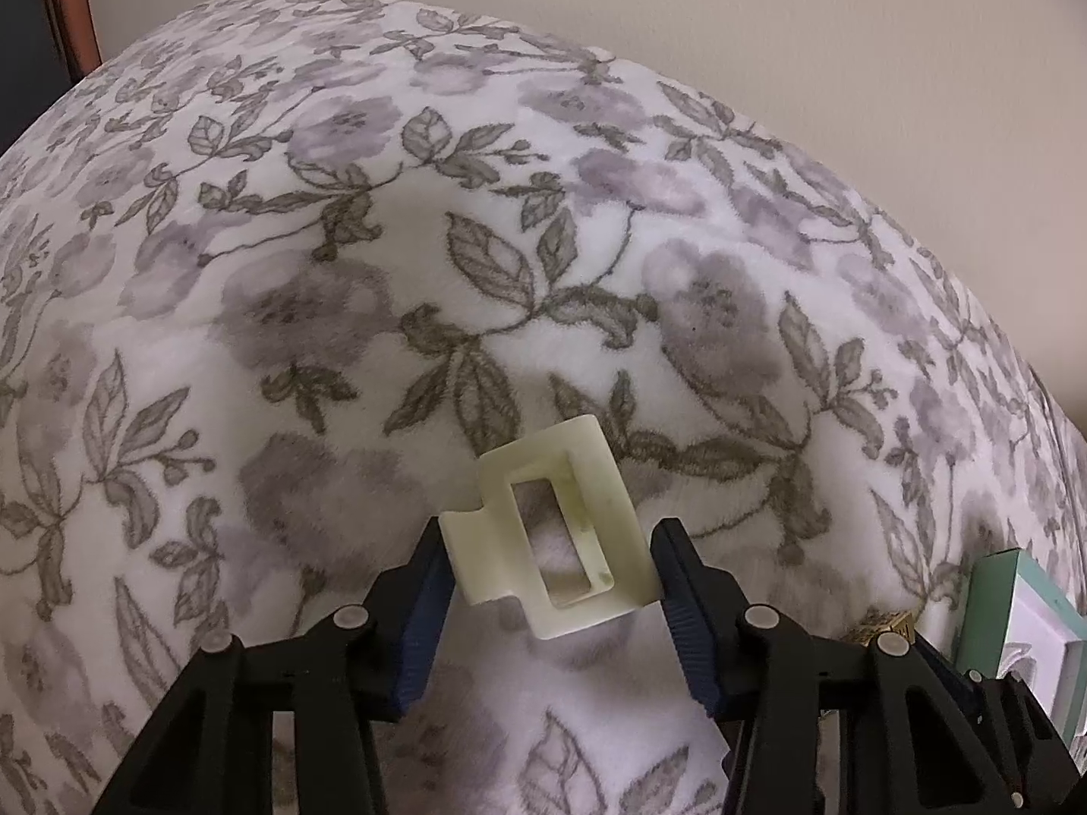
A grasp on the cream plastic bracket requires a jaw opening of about 4.2 centimeters.
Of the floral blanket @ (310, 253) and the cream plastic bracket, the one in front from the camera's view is the cream plastic bracket.
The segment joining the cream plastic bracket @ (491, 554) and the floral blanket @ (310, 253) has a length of 13.8 centimeters.
